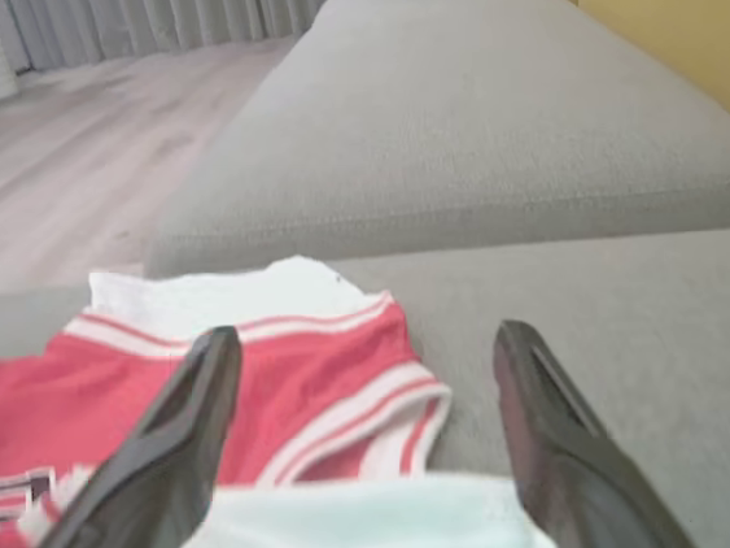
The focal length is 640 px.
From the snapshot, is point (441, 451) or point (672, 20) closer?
point (441, 451)

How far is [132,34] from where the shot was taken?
3568mm

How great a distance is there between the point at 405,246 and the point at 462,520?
34.8 cm

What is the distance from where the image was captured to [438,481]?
0.181m

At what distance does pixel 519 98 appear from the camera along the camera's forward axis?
2.030ft

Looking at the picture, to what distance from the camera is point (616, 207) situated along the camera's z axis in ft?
1.595

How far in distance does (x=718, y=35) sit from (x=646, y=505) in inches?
29.43

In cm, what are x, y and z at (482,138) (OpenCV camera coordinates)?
(10.1, -11.7, 55.6)

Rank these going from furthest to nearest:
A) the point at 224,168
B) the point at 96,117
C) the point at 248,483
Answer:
1. the point at 96,117
2. the point at 224,168
3. the point at 248,483

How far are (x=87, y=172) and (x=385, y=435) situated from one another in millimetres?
1865

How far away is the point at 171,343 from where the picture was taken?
0.954ft

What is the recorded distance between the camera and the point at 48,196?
5.624 ft

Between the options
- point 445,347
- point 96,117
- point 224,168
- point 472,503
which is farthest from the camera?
point 96,117

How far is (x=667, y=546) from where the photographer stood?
0.219 feet

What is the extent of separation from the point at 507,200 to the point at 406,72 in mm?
322

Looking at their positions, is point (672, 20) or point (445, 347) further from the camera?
point (672, 20)

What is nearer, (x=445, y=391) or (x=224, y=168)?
(x=445, y=391)

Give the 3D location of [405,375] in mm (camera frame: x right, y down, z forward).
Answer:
(14, 37, 230)

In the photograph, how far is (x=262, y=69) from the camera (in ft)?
9.165

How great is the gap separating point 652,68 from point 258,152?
0.440 metres

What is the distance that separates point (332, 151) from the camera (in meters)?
0.585

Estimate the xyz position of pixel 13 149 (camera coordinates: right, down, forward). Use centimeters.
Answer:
(-121.0, -42.7, 219.4)

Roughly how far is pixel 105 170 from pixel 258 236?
4.957ft
